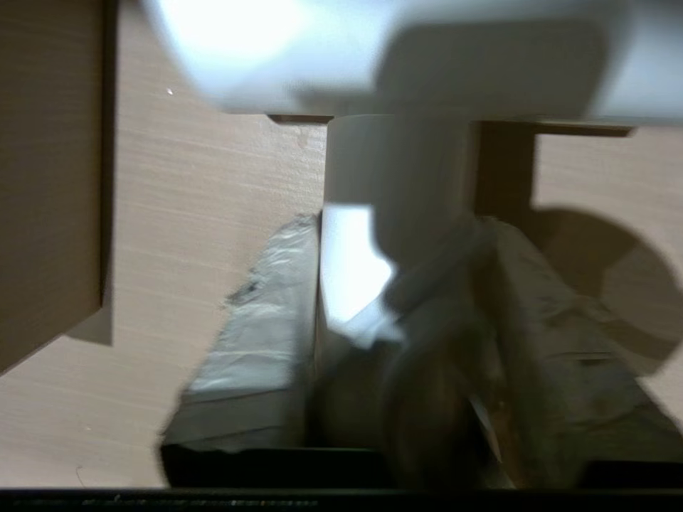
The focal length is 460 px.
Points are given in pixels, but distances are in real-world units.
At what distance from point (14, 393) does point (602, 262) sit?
24.6cm

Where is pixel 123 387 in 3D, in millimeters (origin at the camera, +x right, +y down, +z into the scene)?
(-92, 55, 196)

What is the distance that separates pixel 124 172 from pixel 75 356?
0.083 m

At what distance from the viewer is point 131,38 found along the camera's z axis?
0.521ft

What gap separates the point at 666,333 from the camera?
0.529ft

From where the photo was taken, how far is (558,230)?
0.517 feet

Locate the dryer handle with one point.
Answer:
(396, 185)

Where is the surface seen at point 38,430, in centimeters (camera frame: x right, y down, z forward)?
(-13.5, 7.8, 20.8)

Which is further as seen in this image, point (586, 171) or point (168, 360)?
point (168, 360)

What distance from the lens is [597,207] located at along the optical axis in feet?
0.501

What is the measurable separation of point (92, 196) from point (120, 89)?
0.041 m

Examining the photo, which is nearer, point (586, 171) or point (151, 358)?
point (586, 171)

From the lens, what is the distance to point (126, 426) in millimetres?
202

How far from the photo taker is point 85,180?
0.561 ft

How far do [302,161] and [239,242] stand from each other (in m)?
0.039

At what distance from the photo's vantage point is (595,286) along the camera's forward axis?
0.161 meters

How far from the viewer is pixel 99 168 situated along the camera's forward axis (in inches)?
6.93

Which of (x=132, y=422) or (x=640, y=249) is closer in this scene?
(x=640, y=249)
